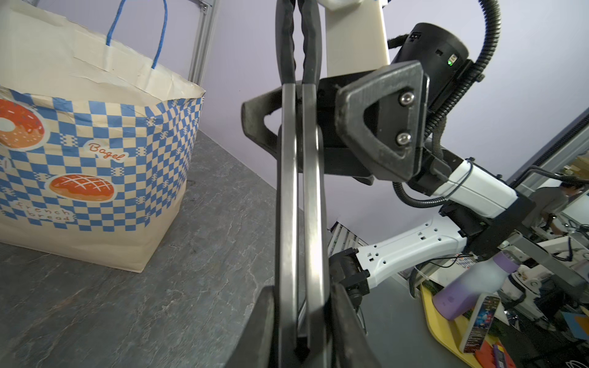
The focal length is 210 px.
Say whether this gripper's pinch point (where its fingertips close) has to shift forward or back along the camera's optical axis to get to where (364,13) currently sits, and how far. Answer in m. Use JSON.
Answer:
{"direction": "forward", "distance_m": 0.049}

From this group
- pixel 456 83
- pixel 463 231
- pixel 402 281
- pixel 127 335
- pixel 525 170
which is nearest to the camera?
pixel 456 83

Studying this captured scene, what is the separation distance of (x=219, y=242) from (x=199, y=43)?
657mm

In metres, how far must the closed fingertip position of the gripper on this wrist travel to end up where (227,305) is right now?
0.355

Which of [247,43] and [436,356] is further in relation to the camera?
[247,43]

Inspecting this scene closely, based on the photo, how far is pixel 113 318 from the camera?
0.979 ft

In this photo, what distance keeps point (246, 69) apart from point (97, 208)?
24.30 inches

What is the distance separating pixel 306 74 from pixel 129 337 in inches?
15.67

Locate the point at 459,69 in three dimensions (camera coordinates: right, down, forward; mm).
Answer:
(153, -99, 196)

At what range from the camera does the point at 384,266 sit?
385mm

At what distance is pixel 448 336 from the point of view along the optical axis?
0.576 meters

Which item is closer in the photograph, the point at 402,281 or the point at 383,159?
the point at 383,159

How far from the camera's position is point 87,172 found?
0.226m

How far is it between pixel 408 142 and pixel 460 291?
69.9 cm

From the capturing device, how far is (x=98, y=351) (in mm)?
269

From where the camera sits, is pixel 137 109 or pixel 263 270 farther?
pixel 263 270

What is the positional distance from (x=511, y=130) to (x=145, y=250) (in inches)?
33.90

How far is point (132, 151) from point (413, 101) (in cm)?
28.4

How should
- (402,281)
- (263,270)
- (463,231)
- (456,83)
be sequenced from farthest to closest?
(402,281) > (263,270) > (463,231) > (456,83)

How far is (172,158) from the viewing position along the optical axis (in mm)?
312

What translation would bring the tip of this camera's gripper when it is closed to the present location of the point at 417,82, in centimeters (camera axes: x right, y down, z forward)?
(6.7, -10.2, 2.1)

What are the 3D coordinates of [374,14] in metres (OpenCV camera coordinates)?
(0.052, -0.106, 0.141)

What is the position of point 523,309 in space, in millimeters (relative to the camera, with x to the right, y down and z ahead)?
(991, 529, 907)

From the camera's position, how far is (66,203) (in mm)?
239

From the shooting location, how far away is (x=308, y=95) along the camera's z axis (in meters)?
0.104

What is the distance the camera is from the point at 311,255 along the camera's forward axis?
8.3 cm

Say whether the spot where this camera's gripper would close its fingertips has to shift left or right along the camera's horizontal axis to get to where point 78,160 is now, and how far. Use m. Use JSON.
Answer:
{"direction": "left", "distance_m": 0.228}
